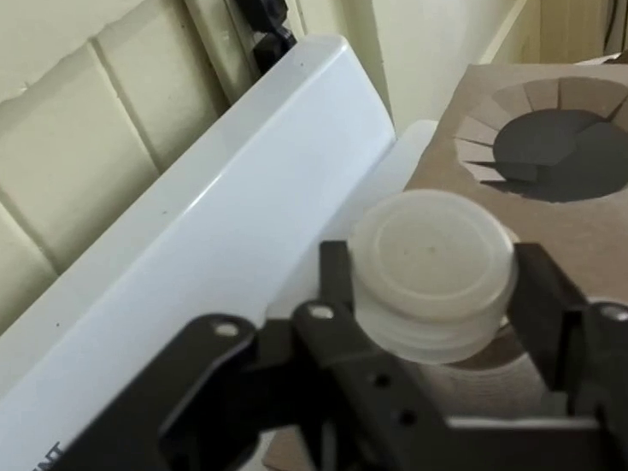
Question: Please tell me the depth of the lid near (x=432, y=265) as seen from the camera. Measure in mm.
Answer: Depth: 163 millimeters.

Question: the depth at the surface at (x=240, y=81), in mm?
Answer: Somewhere near 396 millimeters.

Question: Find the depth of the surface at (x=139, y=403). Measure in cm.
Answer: That's 9.7 centimeters.

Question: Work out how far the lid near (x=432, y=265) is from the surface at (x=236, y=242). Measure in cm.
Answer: I'd say 18.8 centimeters.

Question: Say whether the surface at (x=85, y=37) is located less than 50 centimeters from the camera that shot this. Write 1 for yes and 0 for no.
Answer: 1

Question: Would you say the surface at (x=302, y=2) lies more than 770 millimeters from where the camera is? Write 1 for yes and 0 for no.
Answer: 0

